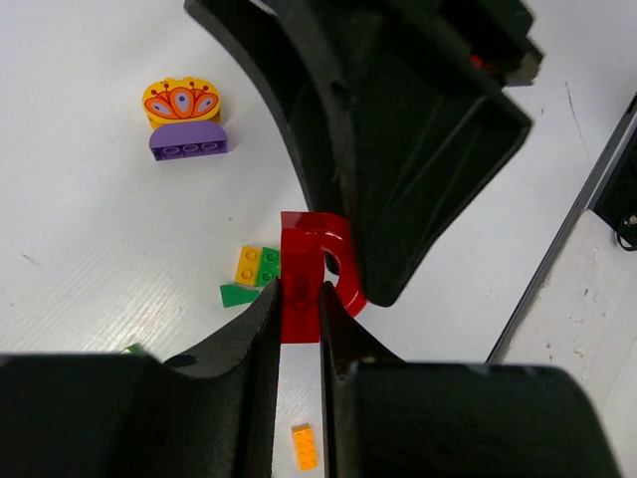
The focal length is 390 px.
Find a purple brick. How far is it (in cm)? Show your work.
Location: (188, 140)
Edge pixels: (149, 144), (226, 136)
Span in pixels = sqrt((226 - 149)**2 + (144 - 136)**2) = 77 px
True span ~ 6.2 cm
Depth = focal length * true span / span in pixels = 390 * 6.2 / 77 = 31.4 cm
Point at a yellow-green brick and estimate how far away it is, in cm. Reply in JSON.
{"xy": [257, 265], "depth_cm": 32.9}
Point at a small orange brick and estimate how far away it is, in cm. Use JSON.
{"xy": [304, 446], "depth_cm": 32.8}
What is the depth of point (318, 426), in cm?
33.9
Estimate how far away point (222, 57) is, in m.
0.37
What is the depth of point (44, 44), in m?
0.34
